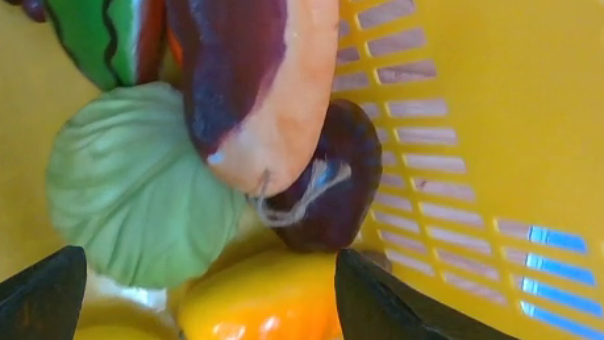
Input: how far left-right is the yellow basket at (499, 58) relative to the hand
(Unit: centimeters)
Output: 10.9 centimeters right to line up with the yellow basket at (499, 58).
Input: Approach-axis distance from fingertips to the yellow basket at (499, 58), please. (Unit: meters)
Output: 0.083 meters ahead.
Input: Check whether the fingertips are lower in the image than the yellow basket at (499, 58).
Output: Yes.
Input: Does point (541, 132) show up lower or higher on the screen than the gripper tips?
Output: In the photo, point (541, 132) appears higher than the gripper tips.
